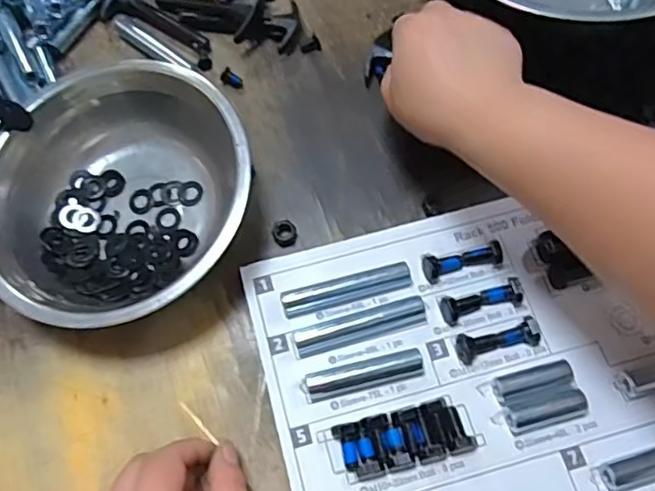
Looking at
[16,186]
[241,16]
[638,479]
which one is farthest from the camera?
[241,16]

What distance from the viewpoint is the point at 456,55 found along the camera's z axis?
0.365 meters

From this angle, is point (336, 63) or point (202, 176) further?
point (336, 63)

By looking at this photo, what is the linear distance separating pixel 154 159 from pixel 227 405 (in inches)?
7.41

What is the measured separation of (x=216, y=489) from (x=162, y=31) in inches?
14.53

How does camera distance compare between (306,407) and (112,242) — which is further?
(112,242)

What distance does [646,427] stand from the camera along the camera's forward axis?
374 millimetres

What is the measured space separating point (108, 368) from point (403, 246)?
21.7 cm

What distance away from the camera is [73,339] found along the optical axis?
0.405 meters

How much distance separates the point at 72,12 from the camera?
1.627 ft

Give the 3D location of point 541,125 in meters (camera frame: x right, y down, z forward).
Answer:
(0.117, -0.066, 0.328)

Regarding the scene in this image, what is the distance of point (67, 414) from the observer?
385mm

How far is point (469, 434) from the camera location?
0.376 meters

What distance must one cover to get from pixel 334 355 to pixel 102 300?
0.162 metres

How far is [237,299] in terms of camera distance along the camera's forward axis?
0.411m

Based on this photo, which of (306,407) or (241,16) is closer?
(306,407)

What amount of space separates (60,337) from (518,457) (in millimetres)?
308

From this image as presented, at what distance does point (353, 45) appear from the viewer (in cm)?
49.9

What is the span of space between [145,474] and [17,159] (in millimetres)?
233

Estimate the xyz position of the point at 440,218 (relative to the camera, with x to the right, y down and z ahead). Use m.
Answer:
(0.081, -0.020, 0.432)

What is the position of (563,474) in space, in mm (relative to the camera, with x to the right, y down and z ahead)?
(142, 138, 367)

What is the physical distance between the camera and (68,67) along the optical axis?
500 mm

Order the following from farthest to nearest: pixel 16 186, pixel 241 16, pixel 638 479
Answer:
pixel 241 16
pixel 16 186
pixel 638 479
